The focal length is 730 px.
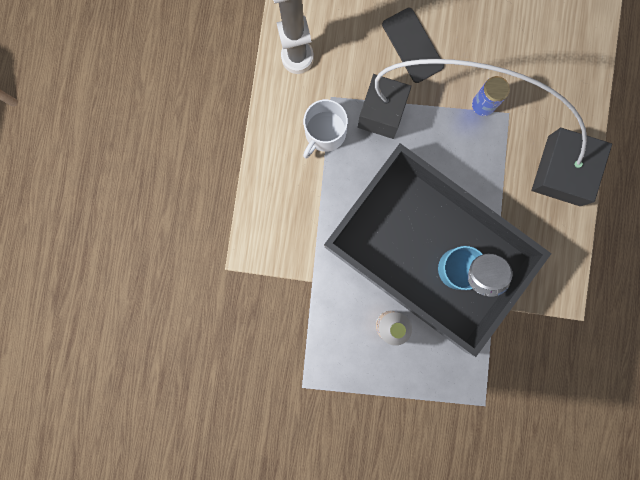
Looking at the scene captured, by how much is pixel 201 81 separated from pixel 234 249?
3.265 feet

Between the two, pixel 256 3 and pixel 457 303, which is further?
pixel 256 3

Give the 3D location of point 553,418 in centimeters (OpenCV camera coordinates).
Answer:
(74.5, 57.0, 231.9)

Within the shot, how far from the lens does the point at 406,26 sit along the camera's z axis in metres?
1.618

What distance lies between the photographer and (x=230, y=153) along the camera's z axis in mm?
2390

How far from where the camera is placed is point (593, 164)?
1.506 meters

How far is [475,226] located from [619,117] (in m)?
1.080

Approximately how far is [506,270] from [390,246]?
0.262 meters

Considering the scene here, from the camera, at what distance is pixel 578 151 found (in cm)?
150.8

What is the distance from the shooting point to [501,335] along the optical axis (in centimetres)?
233.8

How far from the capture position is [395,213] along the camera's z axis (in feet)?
5.233

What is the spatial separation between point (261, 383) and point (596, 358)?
107.8cm

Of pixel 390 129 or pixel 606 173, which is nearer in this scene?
pixel 390 129

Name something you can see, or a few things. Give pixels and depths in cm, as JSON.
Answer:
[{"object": "bottle", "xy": [393, 327], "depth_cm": 140.7}, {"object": "mug", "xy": [324, 126], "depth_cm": 160.9}]

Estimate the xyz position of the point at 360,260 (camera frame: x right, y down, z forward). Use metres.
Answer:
(0.089, 0.045, 1.590)

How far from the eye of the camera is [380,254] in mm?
1590

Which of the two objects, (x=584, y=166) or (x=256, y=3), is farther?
(x=256, y=3)

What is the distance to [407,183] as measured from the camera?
1599mm
